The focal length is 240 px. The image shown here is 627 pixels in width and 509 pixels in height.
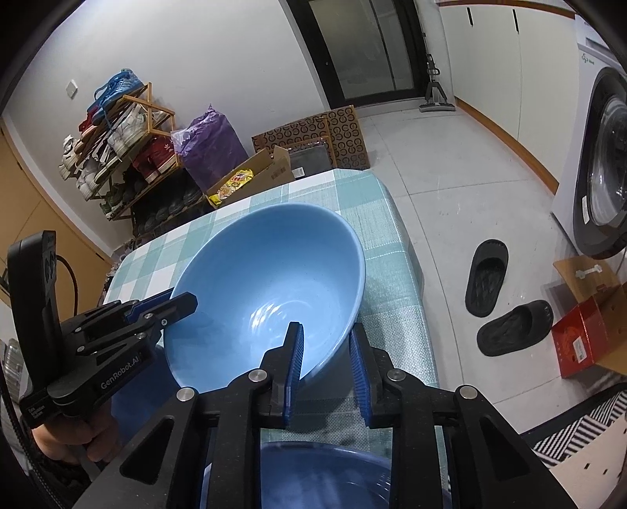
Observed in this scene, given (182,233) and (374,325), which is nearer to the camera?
(374,325)

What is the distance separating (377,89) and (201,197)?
138.0cm

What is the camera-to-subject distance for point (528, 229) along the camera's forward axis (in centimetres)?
64.3

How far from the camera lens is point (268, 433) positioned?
0.587 ft

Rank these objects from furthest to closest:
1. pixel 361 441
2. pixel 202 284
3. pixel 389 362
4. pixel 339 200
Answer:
pixel 339 200 > pixel 202 284 > pixel 361 441 > pixel 389 362

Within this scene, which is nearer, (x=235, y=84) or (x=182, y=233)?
(x=182, y=233)

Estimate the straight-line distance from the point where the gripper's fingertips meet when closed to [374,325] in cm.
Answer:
9.3

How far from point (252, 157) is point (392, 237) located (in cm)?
82.6

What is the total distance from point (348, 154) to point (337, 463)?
3.621 ft

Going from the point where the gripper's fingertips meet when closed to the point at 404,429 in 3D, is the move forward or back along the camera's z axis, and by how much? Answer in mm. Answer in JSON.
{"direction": "back", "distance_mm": 76}

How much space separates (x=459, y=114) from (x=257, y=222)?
1.752 metres

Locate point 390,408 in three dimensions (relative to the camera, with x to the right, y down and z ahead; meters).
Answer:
(0.021, 0.044, 0.067)

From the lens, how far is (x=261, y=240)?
218mm

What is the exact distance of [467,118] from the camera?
115.9cm

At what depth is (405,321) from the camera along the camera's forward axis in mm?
202

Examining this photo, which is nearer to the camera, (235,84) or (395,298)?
(395,298)

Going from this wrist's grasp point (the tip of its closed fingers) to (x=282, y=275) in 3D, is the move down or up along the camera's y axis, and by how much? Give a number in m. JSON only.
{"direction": "up", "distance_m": 0.033}

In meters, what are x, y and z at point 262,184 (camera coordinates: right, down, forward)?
(-0.219, -0.305, 0.791)

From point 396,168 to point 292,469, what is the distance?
1154 mm

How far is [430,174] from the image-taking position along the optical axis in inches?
37.16

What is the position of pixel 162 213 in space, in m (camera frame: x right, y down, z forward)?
(-0.830, -0.294, 1.007)

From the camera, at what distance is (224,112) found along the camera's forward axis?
0.857 meters

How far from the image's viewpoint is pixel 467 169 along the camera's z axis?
89.6 cm

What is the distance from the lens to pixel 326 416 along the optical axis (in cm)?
17.6

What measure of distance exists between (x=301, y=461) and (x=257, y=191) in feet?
2.694

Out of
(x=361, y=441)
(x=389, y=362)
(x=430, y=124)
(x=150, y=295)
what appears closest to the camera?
(x=389, y=362)

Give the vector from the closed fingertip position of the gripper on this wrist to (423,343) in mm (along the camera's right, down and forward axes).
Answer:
(83, 25, 58)
